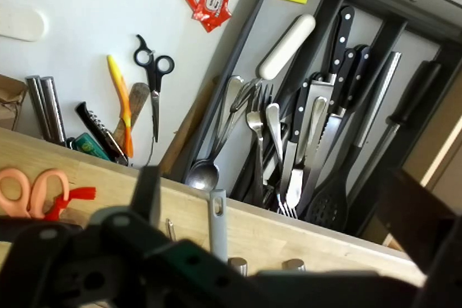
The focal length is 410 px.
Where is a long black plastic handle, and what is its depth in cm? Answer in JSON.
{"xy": [428, 71], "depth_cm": 64.6}
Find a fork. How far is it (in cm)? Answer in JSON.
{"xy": [253, 116], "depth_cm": 65.1}
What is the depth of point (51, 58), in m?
0.607
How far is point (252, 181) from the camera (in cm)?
69.5
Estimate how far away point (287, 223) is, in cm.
53.3
